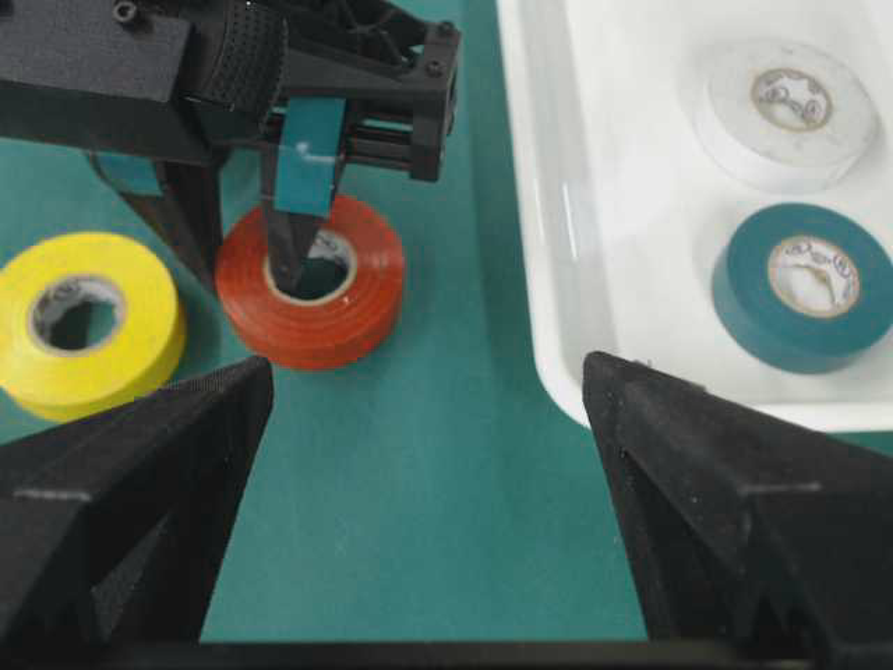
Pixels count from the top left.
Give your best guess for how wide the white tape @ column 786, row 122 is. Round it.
7 centimetres
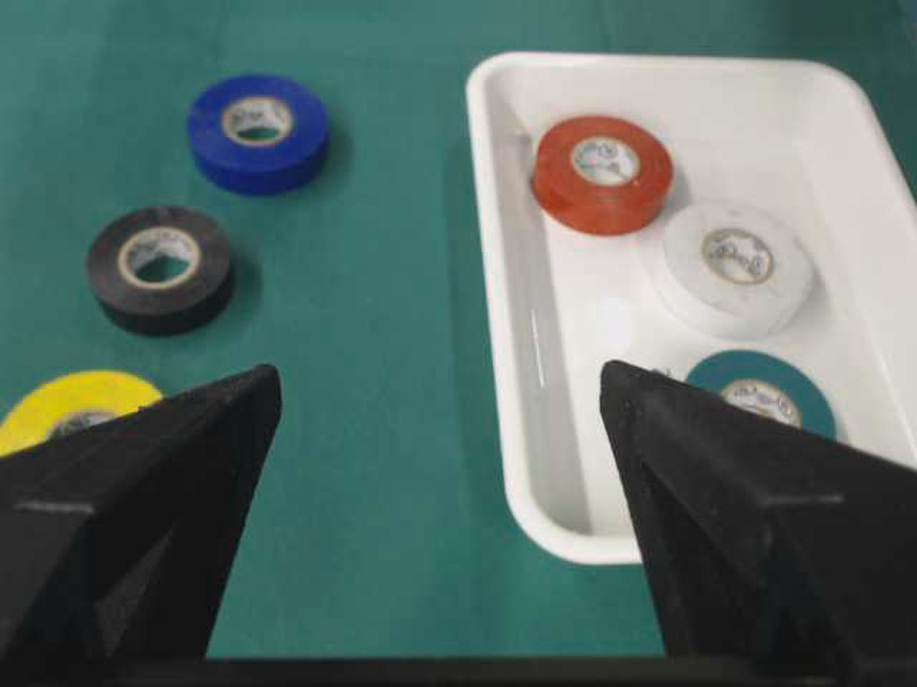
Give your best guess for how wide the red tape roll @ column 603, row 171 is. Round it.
7 centimetres
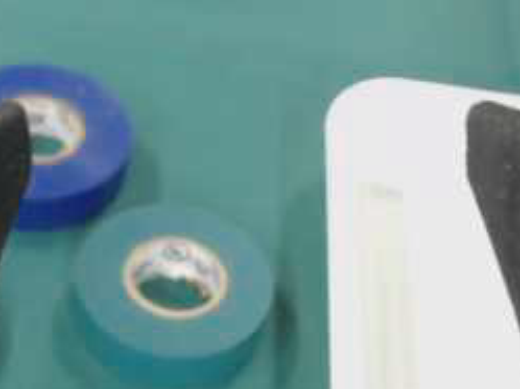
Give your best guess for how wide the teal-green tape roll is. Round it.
7 centimetres
